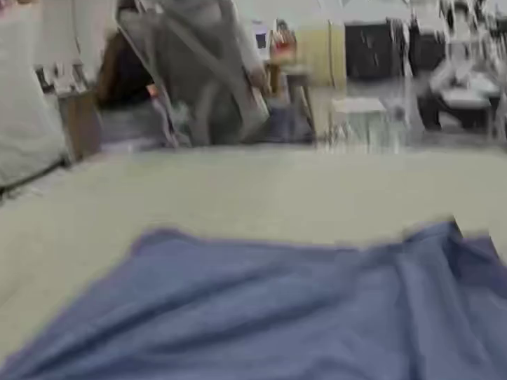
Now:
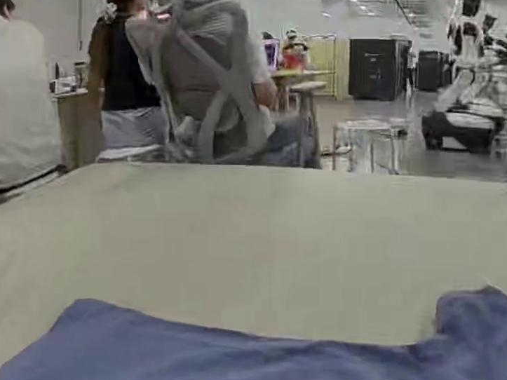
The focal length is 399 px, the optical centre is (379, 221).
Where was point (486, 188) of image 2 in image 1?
[470, 157]
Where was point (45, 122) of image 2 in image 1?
[41, 119]
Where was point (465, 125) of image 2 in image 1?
[459, 103]
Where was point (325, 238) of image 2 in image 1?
[312, 204]
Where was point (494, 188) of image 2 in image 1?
[479, 157]
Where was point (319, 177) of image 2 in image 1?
[310, 152]
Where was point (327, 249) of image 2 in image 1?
[313, 214]
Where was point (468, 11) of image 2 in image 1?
out of view
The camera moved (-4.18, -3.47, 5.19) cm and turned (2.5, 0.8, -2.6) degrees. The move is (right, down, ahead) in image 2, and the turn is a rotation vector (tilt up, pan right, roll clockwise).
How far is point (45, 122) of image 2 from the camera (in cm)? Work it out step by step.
Match in image 1: (41, 119)
Lens distortion: too large to triangulate
Depth ≈ 111.2 cm
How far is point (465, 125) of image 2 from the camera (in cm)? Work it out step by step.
Match in image 1: (459, 103)
Lens distortion: too large to triangulate
Depth ≈ 358.2 cm
